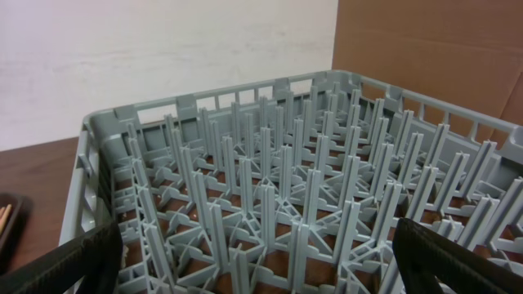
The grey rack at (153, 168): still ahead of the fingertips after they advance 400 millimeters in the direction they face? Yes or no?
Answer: No
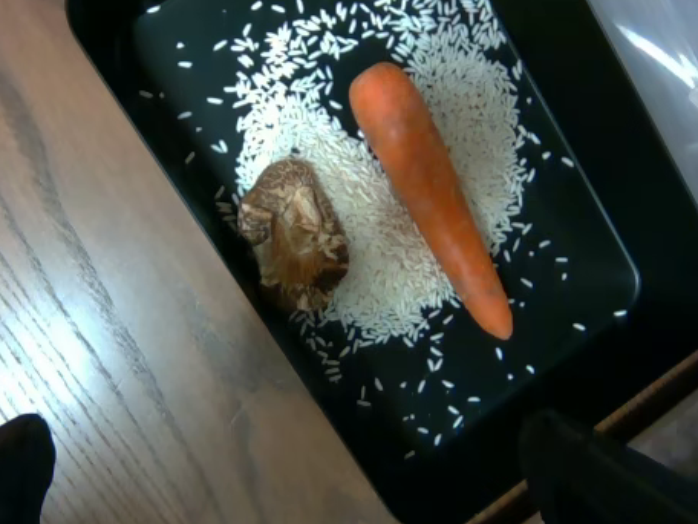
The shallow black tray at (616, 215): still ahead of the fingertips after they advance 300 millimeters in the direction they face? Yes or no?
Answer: No
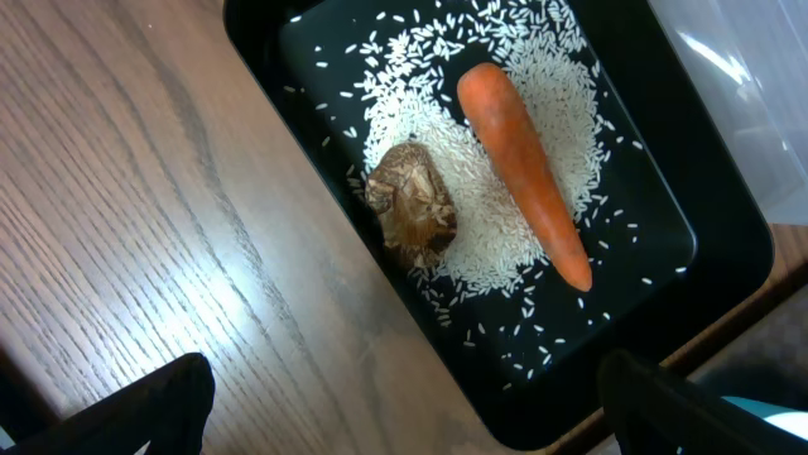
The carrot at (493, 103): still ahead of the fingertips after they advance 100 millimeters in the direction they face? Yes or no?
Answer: Yes
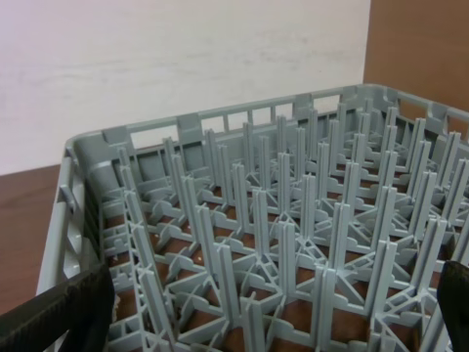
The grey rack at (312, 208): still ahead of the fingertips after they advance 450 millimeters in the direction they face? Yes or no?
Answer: No
